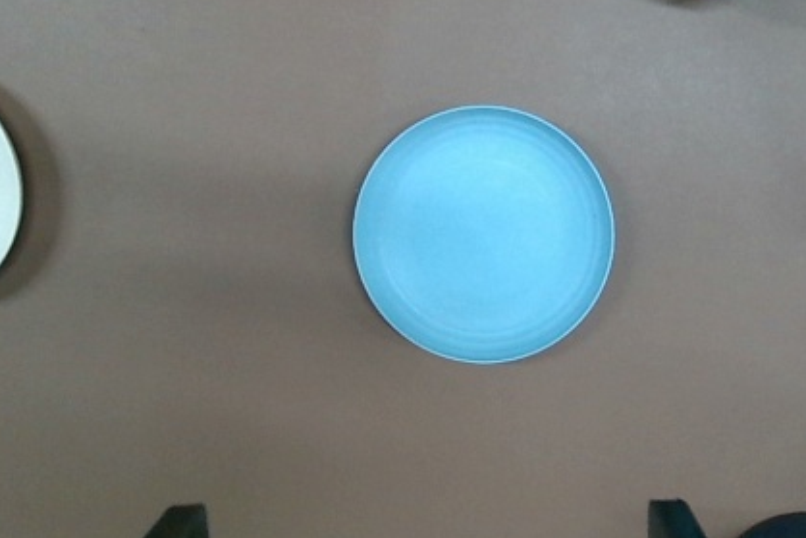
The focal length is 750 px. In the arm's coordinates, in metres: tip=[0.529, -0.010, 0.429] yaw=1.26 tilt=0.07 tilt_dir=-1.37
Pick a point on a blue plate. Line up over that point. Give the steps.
Blue plate: at (483, 232)
Where the gripper would land: (493, 235)
Gap right in the picture ≈ -0.009 m
Gap up in the picture ≈ 0.001 m
Picture right, in the arm's axes = (cos(yaw), sin(yaw)) = (cos(1.26), sin(1.26)) = (0.306, 0.952)
Picture up, in the arm's axes = (-sin(yaw), cos(yaw)) = (-0.952, 0.306)
Move = gap right × picture right + gap up × picture up = -0.009 × (0.306, 0.952) + 0.001 × (-0.952, 0.306) = (-0.004, -0.008) m
Target = tip + move = (0.529, -0.010) + (-0.004, -0.008) = (0.525, -0.018) m
Distance to move = √((-0.004)² + (-0.008)²) = 0.009 m
Already lined up (within 0.02 m)? 0.009 < 0.02, so yes
